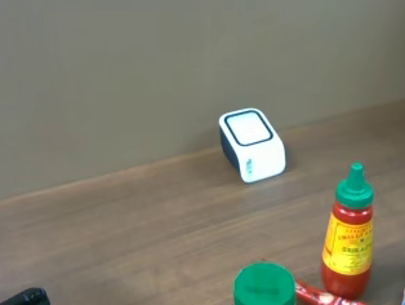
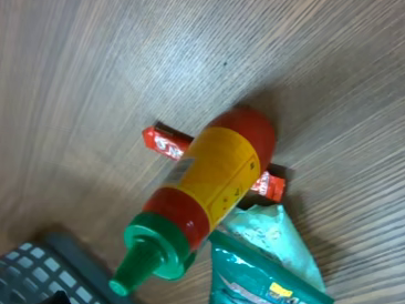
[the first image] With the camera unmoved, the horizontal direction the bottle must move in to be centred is left.
